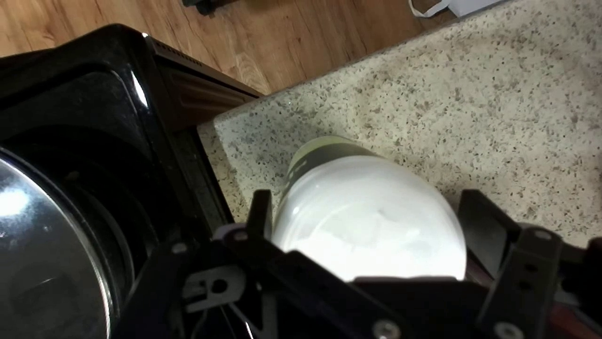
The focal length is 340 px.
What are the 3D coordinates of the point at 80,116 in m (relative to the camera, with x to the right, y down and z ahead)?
(-0.196, -0.047, 0.304)

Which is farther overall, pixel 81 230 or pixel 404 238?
pixel 81 230

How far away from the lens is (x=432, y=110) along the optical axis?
0.342 meters

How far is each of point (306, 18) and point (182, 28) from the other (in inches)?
16.42

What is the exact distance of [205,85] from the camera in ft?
1.501

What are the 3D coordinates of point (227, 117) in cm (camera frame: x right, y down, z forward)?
(-7.7, -5.4, 35.3)

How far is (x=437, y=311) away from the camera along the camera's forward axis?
0.280 feet

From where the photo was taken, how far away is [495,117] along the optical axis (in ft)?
1.117

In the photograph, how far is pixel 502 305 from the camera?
0.251ft

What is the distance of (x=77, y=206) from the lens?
0.241 metres

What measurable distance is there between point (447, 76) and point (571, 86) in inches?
4.69

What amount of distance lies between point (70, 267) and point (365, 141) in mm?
267

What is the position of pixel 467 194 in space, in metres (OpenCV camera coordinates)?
(0.073, 0.011, 0.154)

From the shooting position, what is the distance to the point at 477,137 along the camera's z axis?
1.127 ft

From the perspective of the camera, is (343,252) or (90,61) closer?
(343,252)

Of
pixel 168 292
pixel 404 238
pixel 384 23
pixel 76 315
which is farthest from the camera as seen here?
pixel 384 23

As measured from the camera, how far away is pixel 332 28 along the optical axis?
1142mm

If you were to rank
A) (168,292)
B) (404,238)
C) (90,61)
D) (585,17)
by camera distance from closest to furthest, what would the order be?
(168,292) < (404,238) < (90,61) < (585,17)

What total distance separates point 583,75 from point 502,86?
0.250 feet

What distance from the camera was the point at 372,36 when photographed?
1139 mm

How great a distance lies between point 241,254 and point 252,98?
0.720 meters

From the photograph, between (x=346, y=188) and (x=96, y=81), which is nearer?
(x=346, y=188)

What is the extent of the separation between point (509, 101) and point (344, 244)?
0.279m
